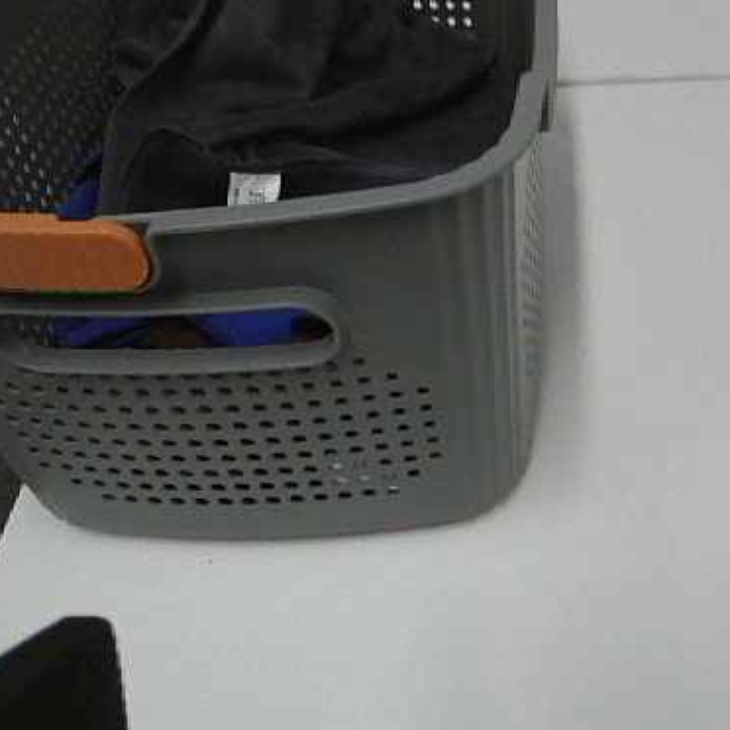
Prompt: Which way, left or right, should the orange handle @ (x=10, y=254) be dragged across the image to reach the grey perforated basket @ (x=277, y=420)?
Response: Right.

Prompt: Would moving the gripper ahead by 10 inches carry its fingertips past the orange handle @ (x=10, y=254)?
Response: Yes.

Prompt: Looking at this image, if the gripper moves 13 inches forward, will the fingertips travel beyond the grey perforated basket @ (x=277, y=420)?
Response: Yes.

